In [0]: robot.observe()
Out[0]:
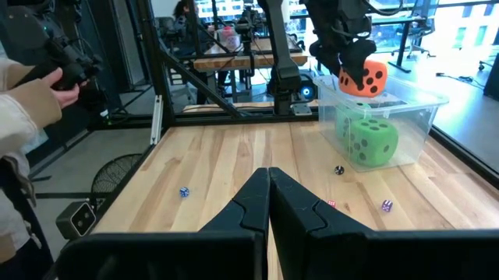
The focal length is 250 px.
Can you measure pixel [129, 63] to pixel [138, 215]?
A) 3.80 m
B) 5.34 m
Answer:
A
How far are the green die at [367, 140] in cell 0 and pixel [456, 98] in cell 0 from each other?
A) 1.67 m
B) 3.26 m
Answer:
B
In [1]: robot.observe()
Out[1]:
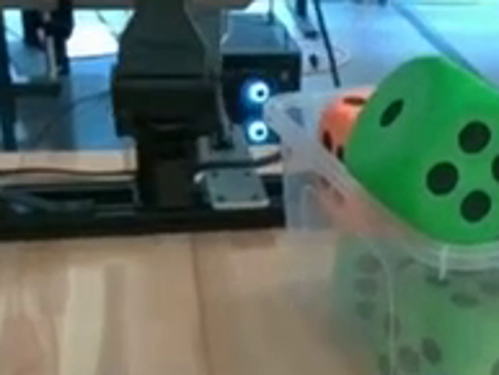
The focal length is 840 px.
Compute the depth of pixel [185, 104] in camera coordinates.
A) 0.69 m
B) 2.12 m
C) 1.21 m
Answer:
A
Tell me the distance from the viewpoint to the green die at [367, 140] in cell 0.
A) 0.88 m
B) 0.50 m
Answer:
B
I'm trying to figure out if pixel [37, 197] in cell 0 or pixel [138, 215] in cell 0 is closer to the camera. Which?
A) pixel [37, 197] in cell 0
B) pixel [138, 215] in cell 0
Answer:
B
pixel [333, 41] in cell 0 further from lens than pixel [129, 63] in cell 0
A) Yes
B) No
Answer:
B
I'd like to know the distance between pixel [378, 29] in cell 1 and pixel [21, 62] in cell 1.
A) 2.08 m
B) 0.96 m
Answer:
A
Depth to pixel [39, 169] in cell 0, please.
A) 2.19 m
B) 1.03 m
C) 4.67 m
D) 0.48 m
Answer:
A
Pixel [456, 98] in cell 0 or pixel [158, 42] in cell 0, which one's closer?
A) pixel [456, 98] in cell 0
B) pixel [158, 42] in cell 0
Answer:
B
